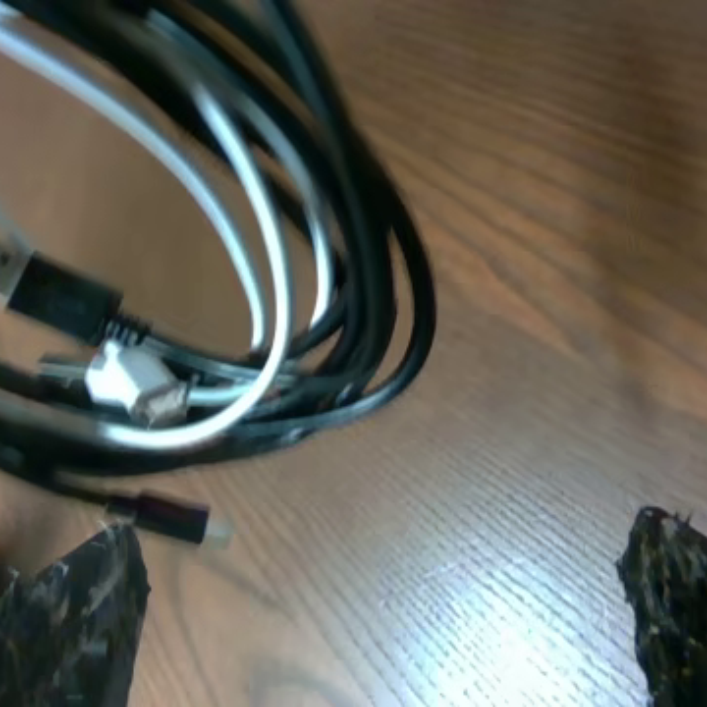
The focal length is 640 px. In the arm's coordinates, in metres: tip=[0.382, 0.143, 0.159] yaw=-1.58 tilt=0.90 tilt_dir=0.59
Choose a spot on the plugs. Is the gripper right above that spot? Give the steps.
Plugs: pixel (130, 383)
Where the gripper would land: (645, 554)
Error right in the picture ≈ -0.064 m
Error up in the picture ≈ 0.038 m
Picture right, in the arm's axes = (cos(yaw), sin(yaw)) = (cos(-1.58), sin(-1.58)) = (-0.009, -1.000)
Picture up, in the arm's axes = (-sin(yaw), cos(yaw)) = (1.000, -0.009)
Move = error right × picture right + error up × picture up = -0.064 × (-0.009, -1.000) + 0.038 × (1.000, -0.009) = (0.039, 0.064) m
Goal = tip + move = (0.382, 0.143) + (0.039, 0.064) = (0.421, 0.207) m
Distance to move = √(0.039² + 0.064²) = 0.075 m
Lined up (within 0.02 m)? 0.075 ≥ 0.02, so no
